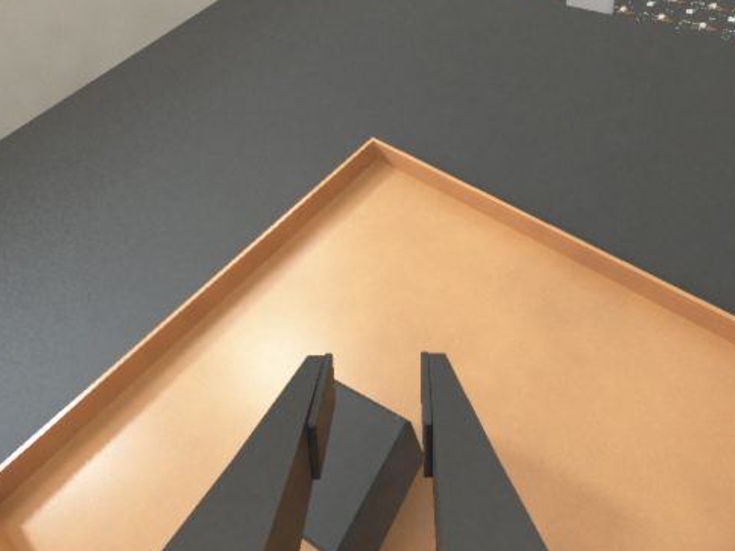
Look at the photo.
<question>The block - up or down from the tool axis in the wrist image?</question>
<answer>Down</answer>
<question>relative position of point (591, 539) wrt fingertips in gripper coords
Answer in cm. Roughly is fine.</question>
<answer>8 centimeters right; 8 centimeters down; 1 centimeter forward</answer>
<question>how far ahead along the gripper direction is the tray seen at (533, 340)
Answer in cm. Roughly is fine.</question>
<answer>8 centimeters</answer>
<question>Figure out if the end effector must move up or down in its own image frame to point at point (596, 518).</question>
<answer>Down</answer>
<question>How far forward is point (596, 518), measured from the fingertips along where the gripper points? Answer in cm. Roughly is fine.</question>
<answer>2 centimeters</answer>
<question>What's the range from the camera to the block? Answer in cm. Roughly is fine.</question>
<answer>16 centimeters</answer>
